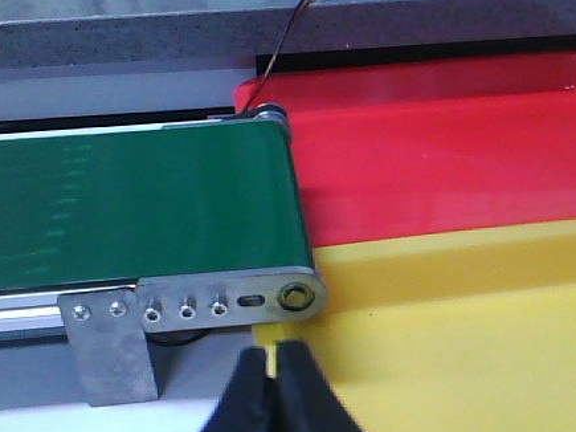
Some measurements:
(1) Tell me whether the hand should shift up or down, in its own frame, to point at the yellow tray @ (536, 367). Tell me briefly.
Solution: You'd move down.
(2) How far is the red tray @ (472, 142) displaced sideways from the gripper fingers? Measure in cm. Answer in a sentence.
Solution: The left-right offset of the red tray @ (472, 142) with respect to the end effector is 15.4 centimetres right.
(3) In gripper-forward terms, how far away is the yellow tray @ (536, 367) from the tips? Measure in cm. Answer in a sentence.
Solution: Only counting the approach direction, the yellow tray @ (536, 367) is forward of the fingertip plane by 17.3 centimetres.
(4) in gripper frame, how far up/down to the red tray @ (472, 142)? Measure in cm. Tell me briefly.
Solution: Move the gripper 5.4 centimetres down.
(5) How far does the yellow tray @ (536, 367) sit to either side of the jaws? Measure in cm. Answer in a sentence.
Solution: I need to move sideways to line up with the yellow tray @ (536, 367), and the move is 12.4 centimetres right.
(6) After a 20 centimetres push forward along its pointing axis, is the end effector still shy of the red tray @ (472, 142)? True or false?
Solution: True
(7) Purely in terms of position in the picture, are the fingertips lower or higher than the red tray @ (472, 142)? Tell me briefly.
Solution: The fingertips are lower in the picture.
